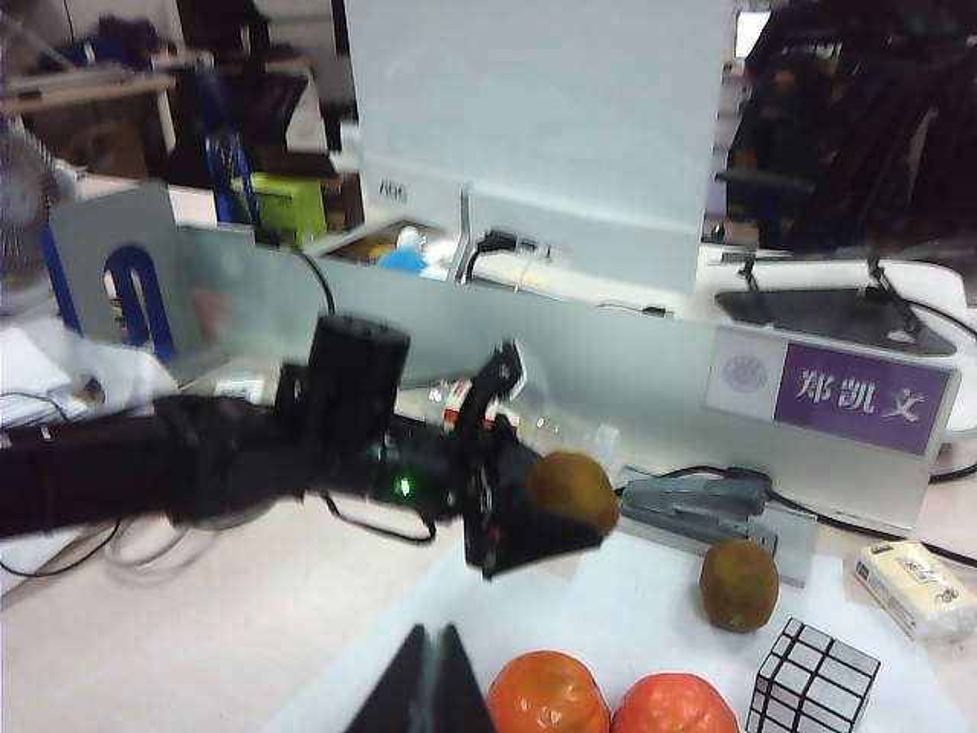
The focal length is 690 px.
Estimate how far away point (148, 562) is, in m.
0.61
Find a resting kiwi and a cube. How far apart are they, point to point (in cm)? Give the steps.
Resting kiwi: at (741, 584), depth ≈ 51.2 cm
Cube: at (812, 675), depth ≈ 43.0 cm
Offset across the image ≈ 3.4 cm
Depth offset = 51.2 - 43.0 = 8.2 cm
Total distance = sqrt(offset across the image^2 + depth offset^2) = sqrt(3.4^2 + 8.2^2) = 8.9 cm
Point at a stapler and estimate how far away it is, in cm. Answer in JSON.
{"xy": [710, 512], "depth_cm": 60.5}
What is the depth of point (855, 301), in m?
0.91
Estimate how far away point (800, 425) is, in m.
0.62
